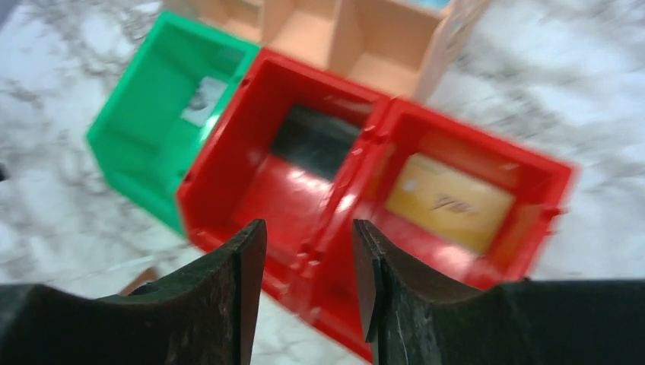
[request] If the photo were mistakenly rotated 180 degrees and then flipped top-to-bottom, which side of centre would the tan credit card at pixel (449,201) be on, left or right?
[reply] left
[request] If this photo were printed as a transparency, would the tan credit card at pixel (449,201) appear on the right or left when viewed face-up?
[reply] right
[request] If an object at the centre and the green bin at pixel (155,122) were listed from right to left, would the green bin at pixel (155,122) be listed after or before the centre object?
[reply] after
